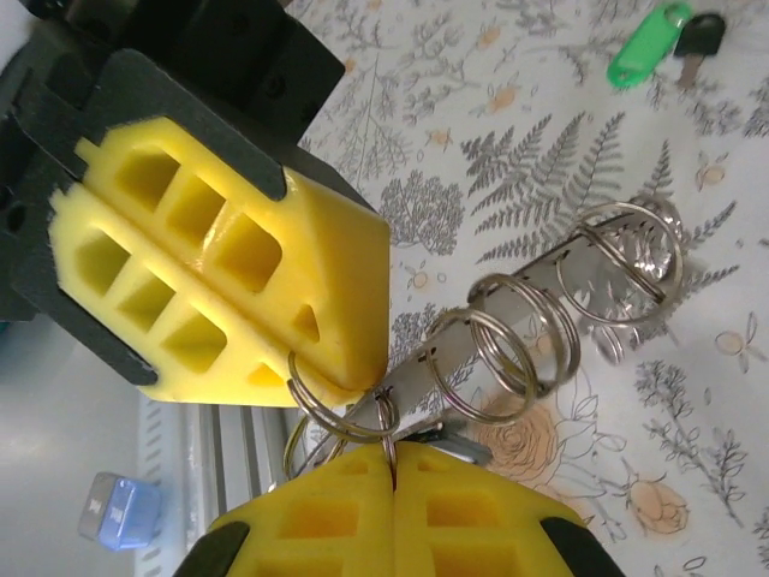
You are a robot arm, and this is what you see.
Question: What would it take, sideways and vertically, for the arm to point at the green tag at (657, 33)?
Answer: right: 13.4 centimetres / up: 8.9 centimetres

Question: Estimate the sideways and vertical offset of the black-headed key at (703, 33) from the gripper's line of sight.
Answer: right: 14.9 centimetres / up: 8.8 centimetres

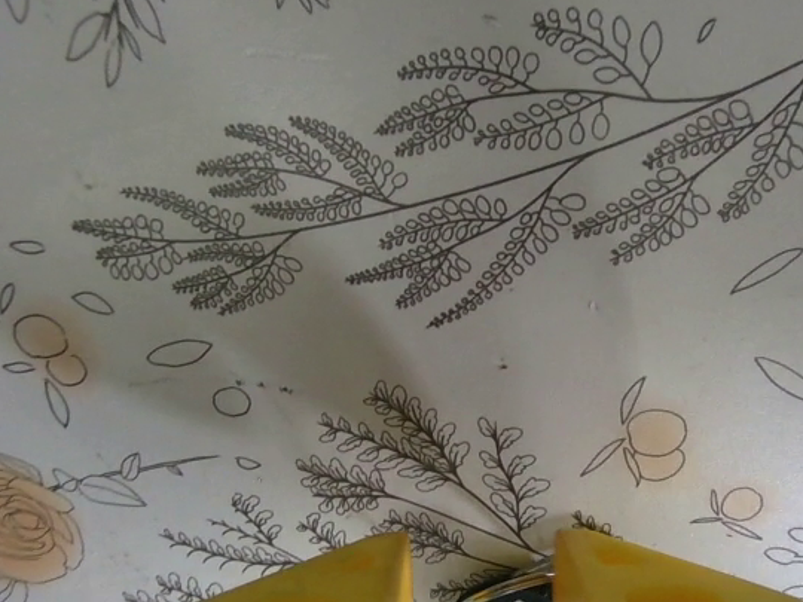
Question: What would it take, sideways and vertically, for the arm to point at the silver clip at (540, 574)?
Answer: right: 1.0 centimetres / down: 0.9 centimetres

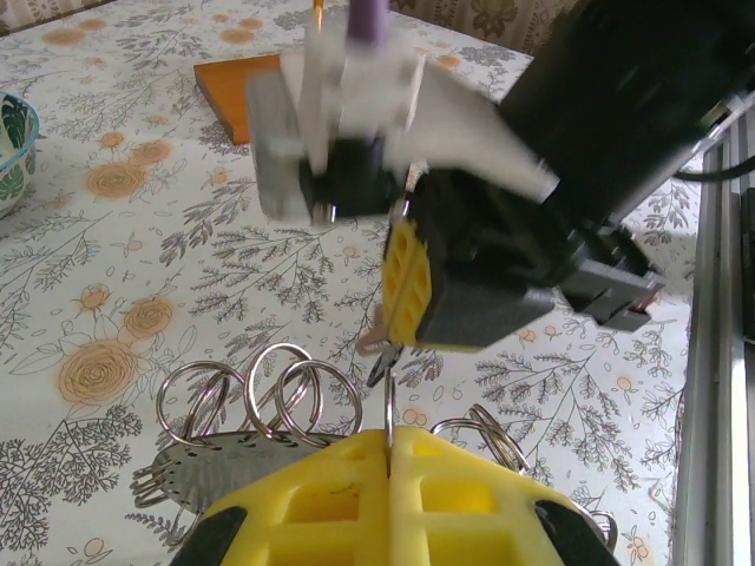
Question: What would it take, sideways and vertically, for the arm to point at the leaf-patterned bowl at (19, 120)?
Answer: left: 25.4 centimetres / up: 3.6 centimetres

